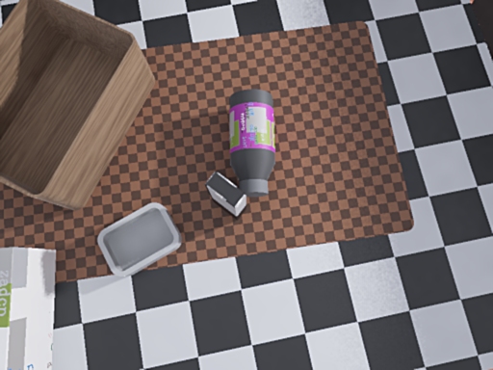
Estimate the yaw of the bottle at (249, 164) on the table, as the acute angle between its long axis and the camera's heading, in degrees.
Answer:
Approx. 2°
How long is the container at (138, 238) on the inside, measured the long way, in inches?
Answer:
Approx. 2.5 inches
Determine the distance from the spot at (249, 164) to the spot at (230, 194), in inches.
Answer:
Approx. 2.6 inches
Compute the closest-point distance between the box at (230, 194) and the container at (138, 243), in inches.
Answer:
Approx. 1.9 inches
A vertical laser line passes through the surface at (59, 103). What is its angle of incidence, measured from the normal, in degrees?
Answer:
Approx. 0°
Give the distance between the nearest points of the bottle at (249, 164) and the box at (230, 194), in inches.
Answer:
Approx. 0.2 inches
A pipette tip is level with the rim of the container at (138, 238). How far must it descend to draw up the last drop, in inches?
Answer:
Approx. 0.6 inches
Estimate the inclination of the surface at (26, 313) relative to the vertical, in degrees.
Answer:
Approx. 0°
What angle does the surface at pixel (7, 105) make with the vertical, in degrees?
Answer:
Approx. 0°
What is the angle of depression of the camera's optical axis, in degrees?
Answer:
Approx. 78°
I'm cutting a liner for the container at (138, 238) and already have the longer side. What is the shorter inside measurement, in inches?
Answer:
Approx. 1.7 inches
